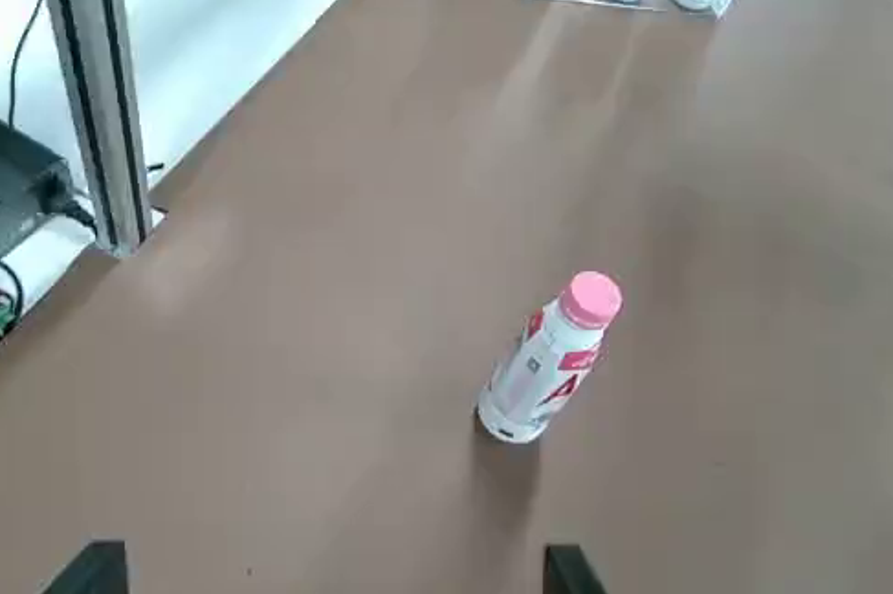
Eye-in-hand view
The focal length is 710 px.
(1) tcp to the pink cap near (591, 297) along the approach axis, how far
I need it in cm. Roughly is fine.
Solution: 36 cm.
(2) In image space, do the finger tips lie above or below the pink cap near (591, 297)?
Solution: Below.
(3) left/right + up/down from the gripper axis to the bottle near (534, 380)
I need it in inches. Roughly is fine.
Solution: Right 5 in; down 2 in.
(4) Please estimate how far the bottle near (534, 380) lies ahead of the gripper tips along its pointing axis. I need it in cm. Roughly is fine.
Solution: 41 cm.
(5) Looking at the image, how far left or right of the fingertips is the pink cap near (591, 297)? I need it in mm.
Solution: Right 155 mm.
